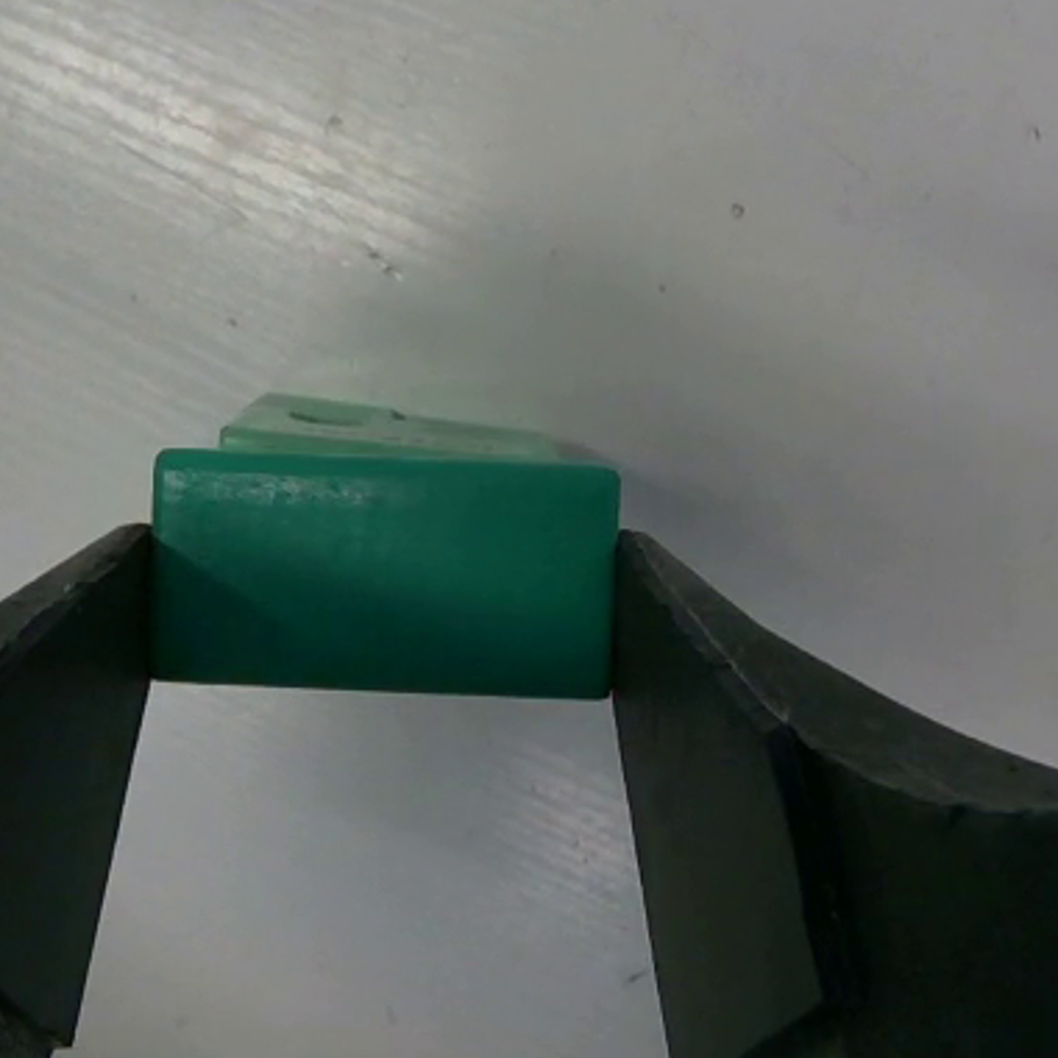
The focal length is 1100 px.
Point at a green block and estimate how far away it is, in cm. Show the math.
Pixel: (352, 572)
Endpoints: (157, 564), (610, 582)
Size in the image = sqrt((610 - 157)^2 + (582 - 564)^2) = 453 px
Real size: about 5.8 cm
Distance = focal length * real size / size in the image = 1100 * 5.8 / 453 = 14.1 cm
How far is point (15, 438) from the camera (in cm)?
24.2
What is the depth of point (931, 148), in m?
0.231
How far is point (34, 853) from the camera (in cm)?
10.2
